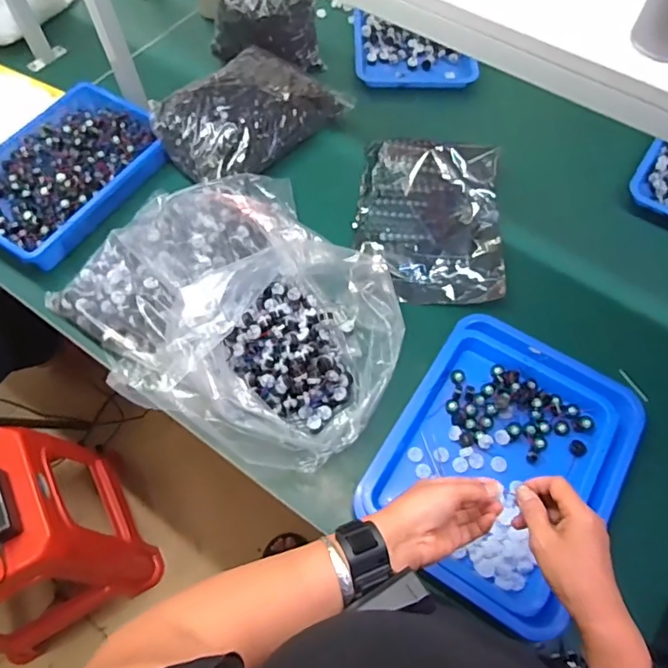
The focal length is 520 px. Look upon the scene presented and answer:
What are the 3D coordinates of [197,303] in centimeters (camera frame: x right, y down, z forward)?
(-17.5, -4.0, 67.1)

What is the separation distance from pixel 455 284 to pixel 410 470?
322 mm

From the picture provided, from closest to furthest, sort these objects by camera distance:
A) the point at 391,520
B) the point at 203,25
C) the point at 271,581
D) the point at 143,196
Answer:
the point at 271,581, the point at 391,520, the point at 143,196, the point at 203,25

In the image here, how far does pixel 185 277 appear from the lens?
81.8 centimetres

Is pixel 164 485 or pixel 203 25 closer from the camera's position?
pixel 203 25

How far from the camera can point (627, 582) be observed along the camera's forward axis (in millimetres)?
734

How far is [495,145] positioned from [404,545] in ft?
2.77

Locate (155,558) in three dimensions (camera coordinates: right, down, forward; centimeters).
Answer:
(-46.5, 58.6, 136.2)

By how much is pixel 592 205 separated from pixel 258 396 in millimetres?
726

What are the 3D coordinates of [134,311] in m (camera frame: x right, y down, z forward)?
(-0.303, -0.034, 0.794)

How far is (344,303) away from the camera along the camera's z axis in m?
0.86

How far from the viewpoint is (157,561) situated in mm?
1369

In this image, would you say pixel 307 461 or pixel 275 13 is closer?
pixel 307 461

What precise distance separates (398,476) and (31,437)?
2.625 ft

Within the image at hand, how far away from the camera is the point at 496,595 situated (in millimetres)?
655

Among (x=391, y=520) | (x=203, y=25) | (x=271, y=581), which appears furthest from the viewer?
(x=203, y=25)

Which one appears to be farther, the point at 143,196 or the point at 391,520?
the point at 143,196

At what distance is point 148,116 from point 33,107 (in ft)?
0.87

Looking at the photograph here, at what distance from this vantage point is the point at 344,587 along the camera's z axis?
16.38 inches

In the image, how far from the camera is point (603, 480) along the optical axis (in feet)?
2.41

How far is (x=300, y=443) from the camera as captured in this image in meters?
0.74

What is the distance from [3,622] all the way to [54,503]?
56.1 cm

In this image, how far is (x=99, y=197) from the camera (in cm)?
90.7
